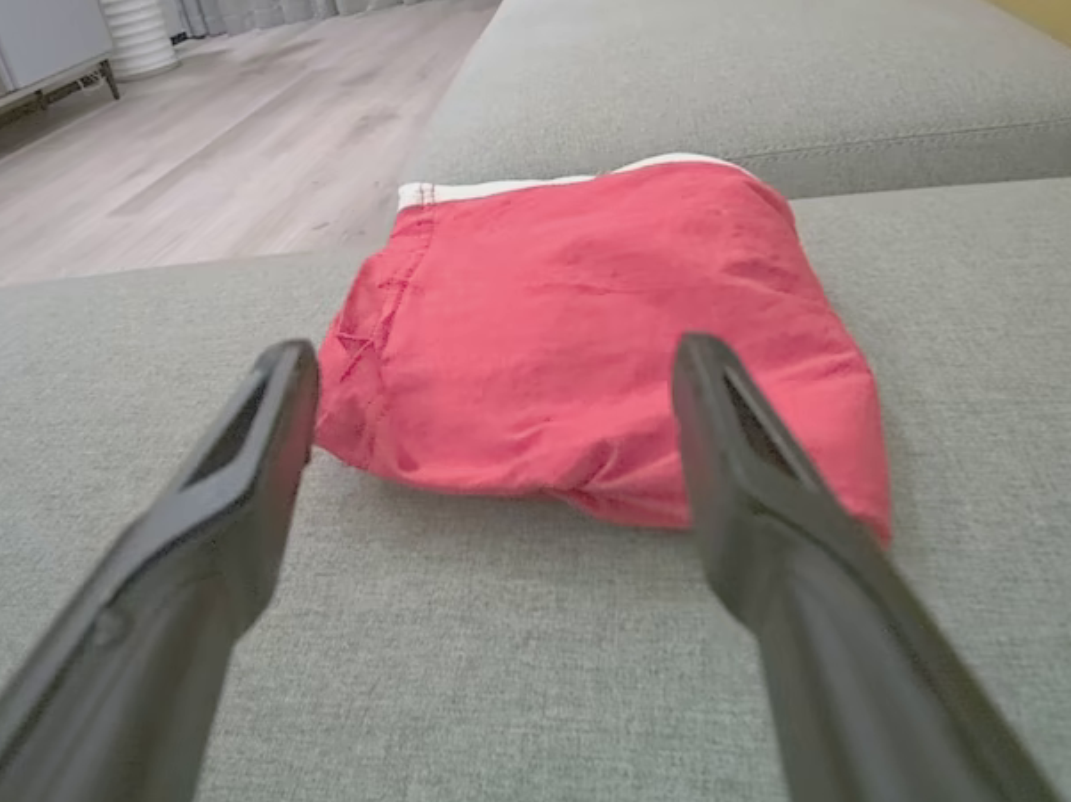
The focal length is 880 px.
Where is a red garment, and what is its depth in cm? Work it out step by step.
Location: (525, 301)
Opposite edges: (331, 327), (860, 353)
Span in pixels = sqrt((860 - 331)^2 + (353 - 327)^2) = 530 px
Physical span: about 16.3 cm
Distance from the camera = focal length * physical span / span in pixels = 880 * 16.3 / 530 = 27.1 cm
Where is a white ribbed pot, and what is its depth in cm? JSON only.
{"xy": [146, 57], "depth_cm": 331.7}
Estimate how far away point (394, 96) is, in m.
2.351
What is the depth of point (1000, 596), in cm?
20.2
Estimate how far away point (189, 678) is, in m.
0.070
